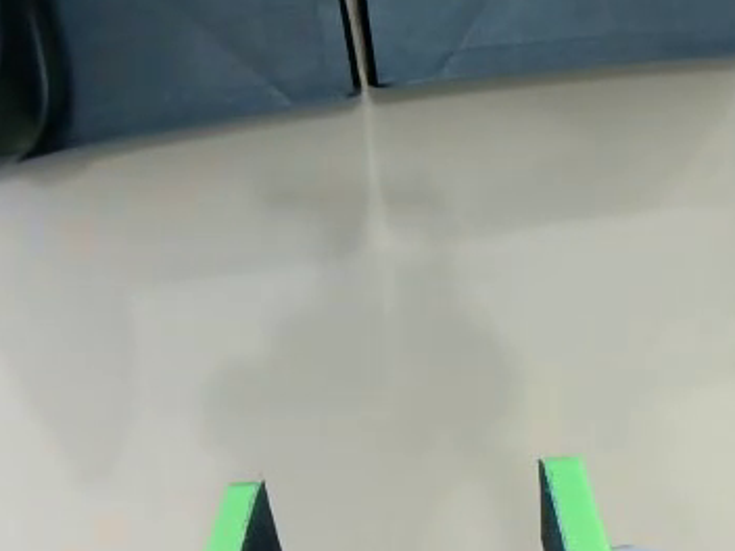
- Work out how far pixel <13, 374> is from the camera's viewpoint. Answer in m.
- 0.376 metres
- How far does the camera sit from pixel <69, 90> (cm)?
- 30.5 centimetres
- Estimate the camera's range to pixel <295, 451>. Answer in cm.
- 37.2 centimetres
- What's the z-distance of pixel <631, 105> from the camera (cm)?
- 36.5 centimetres
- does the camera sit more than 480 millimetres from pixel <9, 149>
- no
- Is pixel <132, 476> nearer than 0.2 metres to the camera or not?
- no
